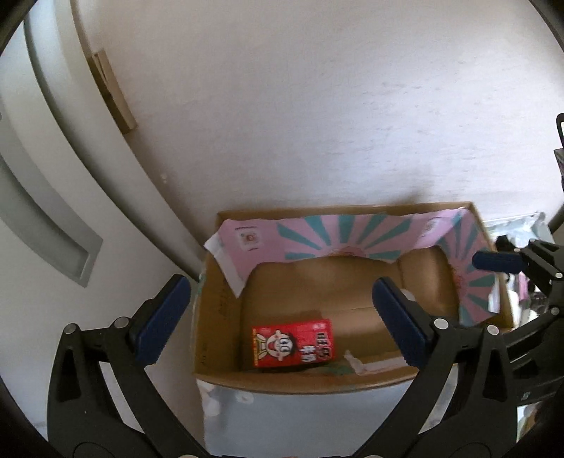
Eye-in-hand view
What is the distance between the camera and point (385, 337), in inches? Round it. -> 9 in, roughly.
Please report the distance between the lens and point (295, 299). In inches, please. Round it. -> Estimated at 11 in.
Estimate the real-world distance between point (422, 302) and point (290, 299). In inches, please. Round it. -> Somewhere around 7 in.
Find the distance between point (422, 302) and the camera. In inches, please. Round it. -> Close to 10 in.
